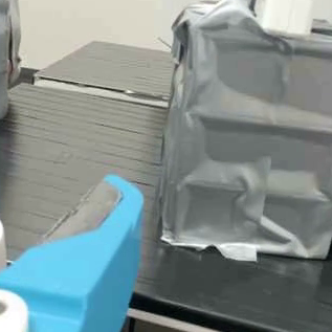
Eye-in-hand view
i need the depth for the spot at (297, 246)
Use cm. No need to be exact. 24
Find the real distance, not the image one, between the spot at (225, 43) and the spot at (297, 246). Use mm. 112
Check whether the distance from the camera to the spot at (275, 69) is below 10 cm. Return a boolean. false
